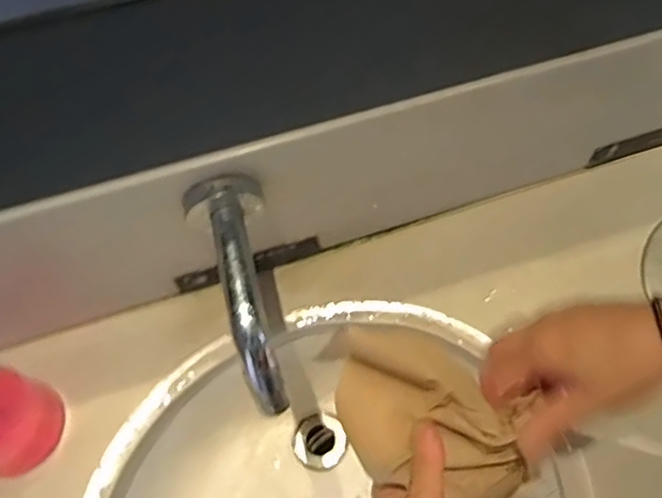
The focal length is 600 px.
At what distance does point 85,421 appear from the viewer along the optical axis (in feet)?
2.04

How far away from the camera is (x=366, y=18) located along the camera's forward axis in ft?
1.70

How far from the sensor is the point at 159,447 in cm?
66.2

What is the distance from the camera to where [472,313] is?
0.61m

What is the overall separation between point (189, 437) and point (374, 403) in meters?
0.36

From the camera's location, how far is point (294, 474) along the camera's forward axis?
2.340 feet

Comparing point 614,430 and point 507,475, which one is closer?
point 507,475

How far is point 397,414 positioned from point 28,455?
0.35 metres

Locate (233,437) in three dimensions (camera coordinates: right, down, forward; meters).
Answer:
(-0.107, 0.207, 0.710)

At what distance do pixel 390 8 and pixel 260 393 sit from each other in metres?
0.34

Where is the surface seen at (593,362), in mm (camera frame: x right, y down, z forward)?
(153, 64, 348)

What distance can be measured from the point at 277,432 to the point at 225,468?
0.226ft

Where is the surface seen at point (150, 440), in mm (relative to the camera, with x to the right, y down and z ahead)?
(-171, 179, 611)

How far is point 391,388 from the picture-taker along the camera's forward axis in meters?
0.40

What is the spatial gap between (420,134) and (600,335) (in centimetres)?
26.6

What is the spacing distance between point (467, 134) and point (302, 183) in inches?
6.48

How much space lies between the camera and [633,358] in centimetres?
33.8

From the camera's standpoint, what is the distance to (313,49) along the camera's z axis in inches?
20.99

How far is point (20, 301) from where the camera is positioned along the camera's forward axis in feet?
2.40
